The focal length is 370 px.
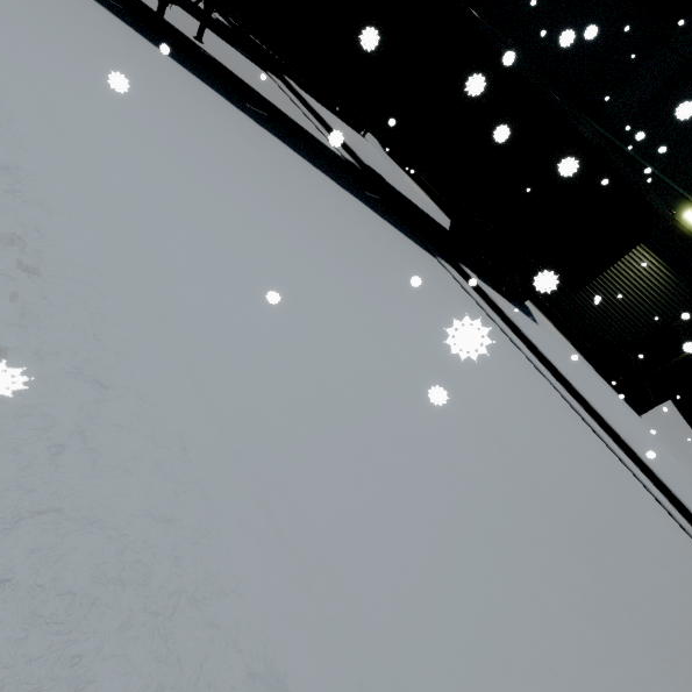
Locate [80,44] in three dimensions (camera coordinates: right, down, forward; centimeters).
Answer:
(-421, -477, 594)

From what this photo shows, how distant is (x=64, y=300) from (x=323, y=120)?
469 inches

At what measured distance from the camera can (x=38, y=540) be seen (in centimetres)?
180

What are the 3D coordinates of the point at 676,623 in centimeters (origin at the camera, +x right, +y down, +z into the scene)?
(447, 377, 501)

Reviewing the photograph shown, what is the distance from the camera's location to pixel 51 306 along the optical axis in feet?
8.72

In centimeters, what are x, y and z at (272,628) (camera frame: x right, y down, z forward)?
(-45, 172, 224)

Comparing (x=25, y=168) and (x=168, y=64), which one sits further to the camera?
(x=168, y=64)

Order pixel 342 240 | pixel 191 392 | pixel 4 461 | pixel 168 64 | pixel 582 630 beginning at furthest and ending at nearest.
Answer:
pixel 168 64
pixel 342 240
pixel 582 630
pixel 191 392
pixel 4 461

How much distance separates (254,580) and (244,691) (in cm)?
53

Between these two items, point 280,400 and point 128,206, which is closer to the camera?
point 280,400

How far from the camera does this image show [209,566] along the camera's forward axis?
7.22ft

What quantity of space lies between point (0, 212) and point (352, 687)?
4229 mm

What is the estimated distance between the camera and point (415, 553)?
322 centimetres

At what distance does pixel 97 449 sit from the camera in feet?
7.27

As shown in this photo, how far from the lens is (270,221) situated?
5748mm

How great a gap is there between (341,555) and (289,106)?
12.9 meters

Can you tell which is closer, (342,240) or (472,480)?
(472,480)

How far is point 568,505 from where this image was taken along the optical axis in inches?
214

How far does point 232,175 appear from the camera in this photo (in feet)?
19.9

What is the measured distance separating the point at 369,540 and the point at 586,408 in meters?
7.87

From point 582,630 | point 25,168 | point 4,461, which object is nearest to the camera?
point 4,461

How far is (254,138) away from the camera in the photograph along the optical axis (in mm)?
7841

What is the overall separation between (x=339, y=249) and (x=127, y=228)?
3.56 meters
